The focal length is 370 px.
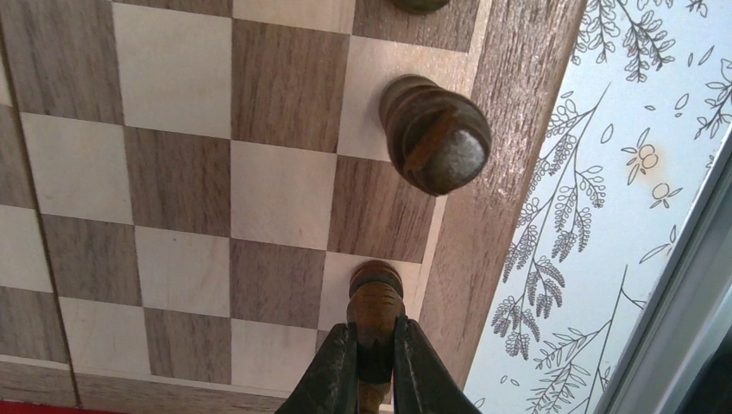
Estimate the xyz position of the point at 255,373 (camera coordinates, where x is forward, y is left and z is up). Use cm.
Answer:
(13.5, 4.1, -6.1)

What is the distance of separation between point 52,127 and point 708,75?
197 millimetres

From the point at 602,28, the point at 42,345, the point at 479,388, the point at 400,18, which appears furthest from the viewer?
the point at 479,388

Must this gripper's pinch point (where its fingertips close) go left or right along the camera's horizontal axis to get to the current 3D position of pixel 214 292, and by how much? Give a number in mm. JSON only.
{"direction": "left", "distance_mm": 52}

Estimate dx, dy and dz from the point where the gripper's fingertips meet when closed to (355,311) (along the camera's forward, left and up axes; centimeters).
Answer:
(0.4, 0.5, 0.6)

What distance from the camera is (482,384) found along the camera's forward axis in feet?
0.547

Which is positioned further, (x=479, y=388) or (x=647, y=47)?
(x=479, y=388)

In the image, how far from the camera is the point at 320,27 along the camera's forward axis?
93mm

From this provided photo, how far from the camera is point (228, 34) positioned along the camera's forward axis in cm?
9.4

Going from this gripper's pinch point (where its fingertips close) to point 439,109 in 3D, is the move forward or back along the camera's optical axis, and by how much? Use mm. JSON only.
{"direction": "back", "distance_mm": 43}

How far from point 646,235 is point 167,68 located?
0.168 m

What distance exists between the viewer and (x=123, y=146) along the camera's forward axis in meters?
0.105

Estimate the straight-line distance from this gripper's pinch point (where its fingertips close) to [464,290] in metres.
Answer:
0.039

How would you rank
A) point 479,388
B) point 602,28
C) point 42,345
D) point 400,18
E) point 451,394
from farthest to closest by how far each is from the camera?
point 479,388
point 42,345
point 602,28
point 400,18
point 451,394

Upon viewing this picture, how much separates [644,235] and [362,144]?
0.372 ft

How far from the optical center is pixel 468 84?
97mm

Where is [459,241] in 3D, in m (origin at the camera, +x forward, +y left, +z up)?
(0.114, -0.028, -0.011)

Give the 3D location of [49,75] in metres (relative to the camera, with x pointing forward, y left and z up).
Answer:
(0.098, 0.085, 0.035)

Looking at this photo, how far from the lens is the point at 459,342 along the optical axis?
0.128 meters

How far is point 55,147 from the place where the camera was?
10.6 cm

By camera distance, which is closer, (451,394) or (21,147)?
(451,394)

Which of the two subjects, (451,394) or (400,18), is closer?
(451,394)

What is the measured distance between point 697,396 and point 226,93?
0.218 metres

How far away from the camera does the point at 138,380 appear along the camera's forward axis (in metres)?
0.138

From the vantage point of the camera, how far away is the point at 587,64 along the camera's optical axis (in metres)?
0.117

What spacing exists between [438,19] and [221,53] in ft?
0.182
